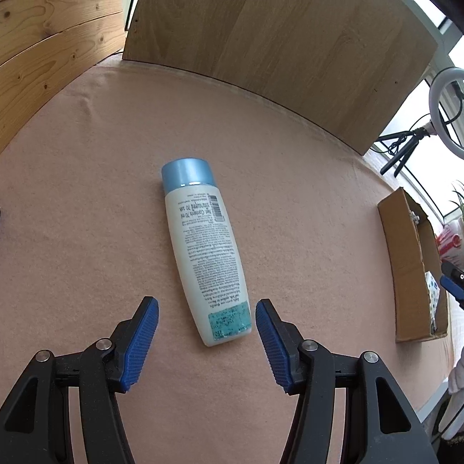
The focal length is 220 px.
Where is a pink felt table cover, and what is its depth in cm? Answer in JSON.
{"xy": [81, 143], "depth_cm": 17.8}
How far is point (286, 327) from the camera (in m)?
0.088
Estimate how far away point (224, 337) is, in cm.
13.7
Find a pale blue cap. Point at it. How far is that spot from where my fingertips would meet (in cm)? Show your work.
Where the fingertips would meet: pixel (206, 300), depth ≈ 13.1 cm
Pale blue cap: pixel (188, 174), depth ≈ 16.4 cm
Ahead = object depth - fingertip depth = 16.4 - 13.1 = 3.3 cm
Right of the fingertips ≈ -1.4 cm
Down from the fingertips ≈ -8.8 cm
Total distance = √(ahead² + right² + down²) = √(3.3² + (-1.4)² + (-8.8)²) = 9.5 cm
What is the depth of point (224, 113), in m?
0.264
